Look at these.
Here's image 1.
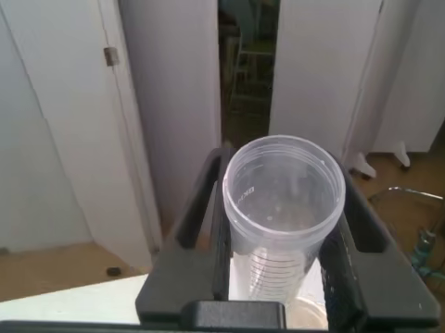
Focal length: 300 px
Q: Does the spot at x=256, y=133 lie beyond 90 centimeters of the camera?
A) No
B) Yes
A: B
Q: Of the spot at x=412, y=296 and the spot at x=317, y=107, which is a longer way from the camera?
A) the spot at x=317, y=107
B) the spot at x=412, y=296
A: A
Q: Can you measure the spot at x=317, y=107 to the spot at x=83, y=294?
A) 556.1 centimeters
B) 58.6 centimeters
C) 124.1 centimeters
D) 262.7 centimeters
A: C
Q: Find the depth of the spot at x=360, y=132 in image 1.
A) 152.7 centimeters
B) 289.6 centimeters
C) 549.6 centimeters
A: A
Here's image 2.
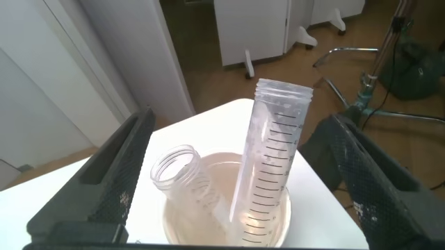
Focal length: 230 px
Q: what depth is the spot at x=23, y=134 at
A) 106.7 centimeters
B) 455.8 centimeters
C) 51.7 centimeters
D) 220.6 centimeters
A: A
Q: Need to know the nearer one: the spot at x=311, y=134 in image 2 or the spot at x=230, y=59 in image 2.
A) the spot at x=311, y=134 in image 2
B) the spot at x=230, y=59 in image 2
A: A
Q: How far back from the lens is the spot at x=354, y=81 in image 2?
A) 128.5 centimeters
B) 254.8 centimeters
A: A
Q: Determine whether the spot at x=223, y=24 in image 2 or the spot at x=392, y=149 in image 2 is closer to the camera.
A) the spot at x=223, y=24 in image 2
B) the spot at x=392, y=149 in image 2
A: B
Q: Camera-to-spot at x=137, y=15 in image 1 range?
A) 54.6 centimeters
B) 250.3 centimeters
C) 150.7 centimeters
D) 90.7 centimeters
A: D
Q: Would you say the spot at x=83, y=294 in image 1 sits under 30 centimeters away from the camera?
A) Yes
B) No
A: B
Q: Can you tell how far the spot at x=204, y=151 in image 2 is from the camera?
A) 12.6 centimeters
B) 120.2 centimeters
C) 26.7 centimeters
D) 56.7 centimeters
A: C
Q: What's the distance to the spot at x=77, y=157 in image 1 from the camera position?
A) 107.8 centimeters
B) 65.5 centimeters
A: A
